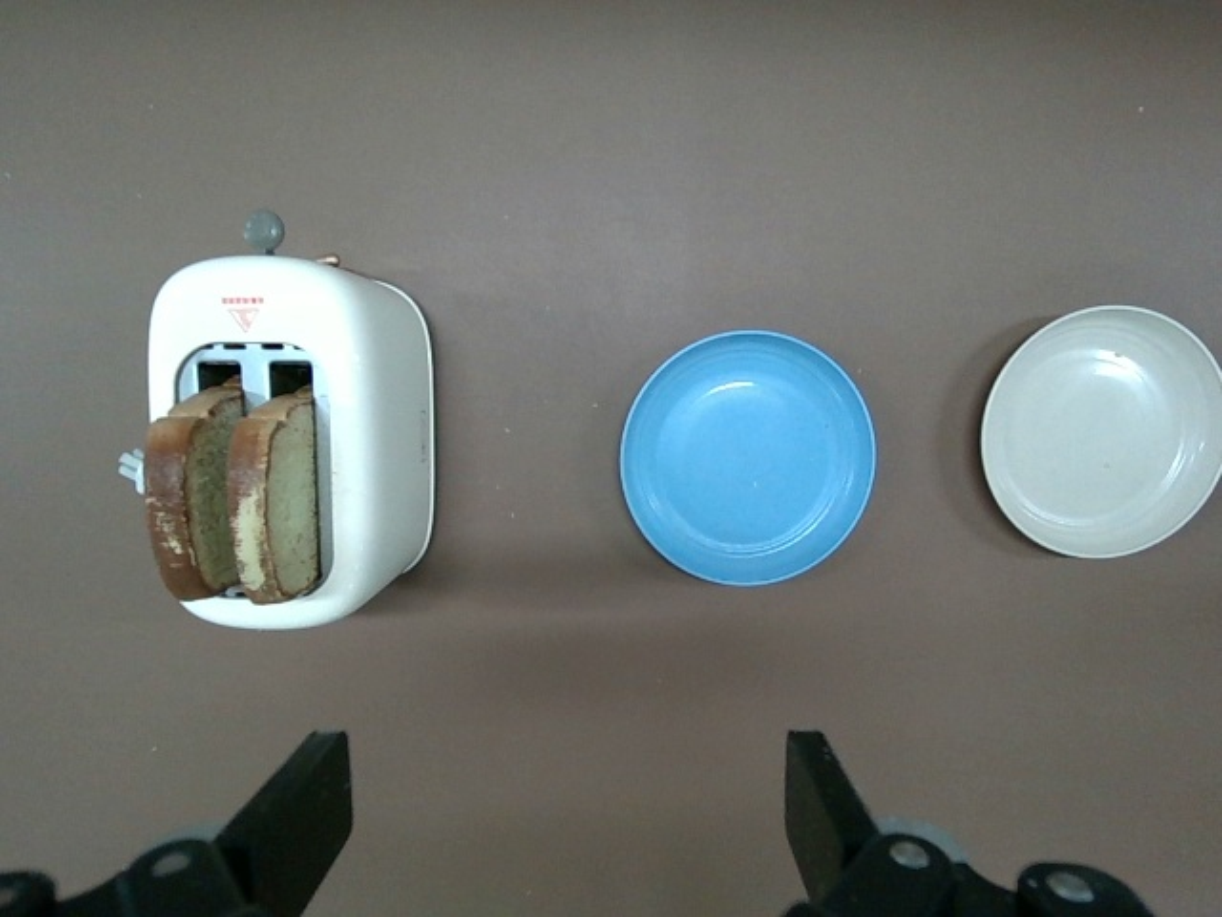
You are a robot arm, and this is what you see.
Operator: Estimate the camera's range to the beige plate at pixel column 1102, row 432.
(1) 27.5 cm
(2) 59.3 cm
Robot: (2) 59.3 cm
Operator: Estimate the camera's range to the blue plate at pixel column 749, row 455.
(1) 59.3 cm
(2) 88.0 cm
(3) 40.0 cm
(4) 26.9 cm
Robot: (1) 59.3 cm
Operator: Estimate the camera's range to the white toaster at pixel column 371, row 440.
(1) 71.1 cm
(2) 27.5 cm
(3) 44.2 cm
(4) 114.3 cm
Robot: (3) 44.2 cm
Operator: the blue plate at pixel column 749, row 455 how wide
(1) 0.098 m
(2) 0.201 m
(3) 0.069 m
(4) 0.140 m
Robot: (2) 0.201 m
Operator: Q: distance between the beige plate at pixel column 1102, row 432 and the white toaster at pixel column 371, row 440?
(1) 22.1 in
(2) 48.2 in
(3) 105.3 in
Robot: (1) 22.1 in
